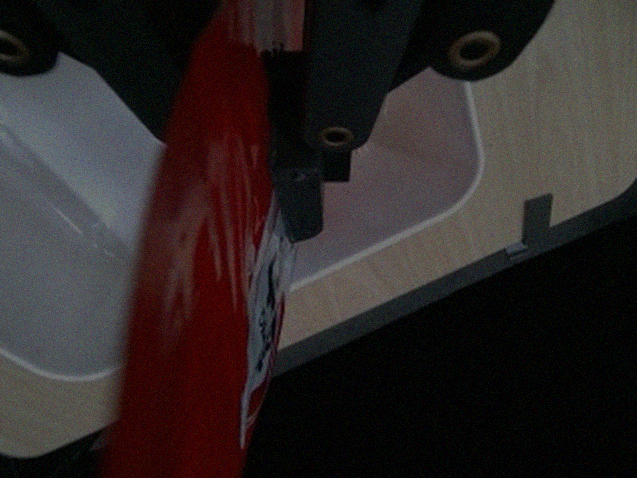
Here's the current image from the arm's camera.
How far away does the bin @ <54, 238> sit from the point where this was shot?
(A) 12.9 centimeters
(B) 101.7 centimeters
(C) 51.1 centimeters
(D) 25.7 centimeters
(D) 25.7 centimeters
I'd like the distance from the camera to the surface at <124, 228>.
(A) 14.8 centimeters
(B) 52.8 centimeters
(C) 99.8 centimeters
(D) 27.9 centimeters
(D) 27.9 centimeters
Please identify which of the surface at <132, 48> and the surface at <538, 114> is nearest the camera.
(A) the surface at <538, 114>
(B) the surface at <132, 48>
(B) the surface at <132, 48>
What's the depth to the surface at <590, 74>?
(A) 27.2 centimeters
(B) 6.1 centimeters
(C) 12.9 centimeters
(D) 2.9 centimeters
(A) 27.2 centimeters
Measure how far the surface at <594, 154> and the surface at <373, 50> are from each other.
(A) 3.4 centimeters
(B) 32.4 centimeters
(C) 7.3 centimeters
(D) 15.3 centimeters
(B) 32.4 centimeters
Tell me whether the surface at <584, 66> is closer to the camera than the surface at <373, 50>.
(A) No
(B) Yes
(A) No
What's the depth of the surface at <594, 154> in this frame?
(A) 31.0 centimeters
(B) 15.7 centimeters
(A) 31.0 centimeters
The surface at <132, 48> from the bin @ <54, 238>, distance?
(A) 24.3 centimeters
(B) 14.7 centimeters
(A) 24.3 centimeters
